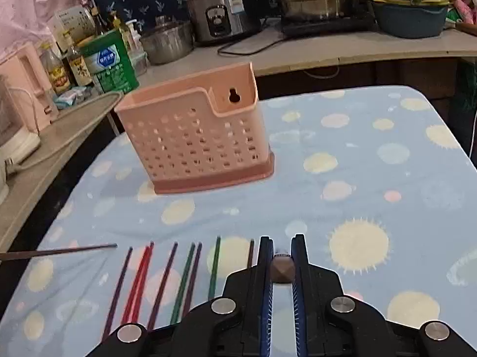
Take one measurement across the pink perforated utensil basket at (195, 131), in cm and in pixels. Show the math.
Real size ≈ 15.9 cm
Edges: (181, 78), (208, 189)
Apparent size = √((208 − 181)² + (189 − 78)²) = 114 px
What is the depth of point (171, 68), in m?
0.85
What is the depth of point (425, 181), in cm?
34.7
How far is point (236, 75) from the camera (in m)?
0.38
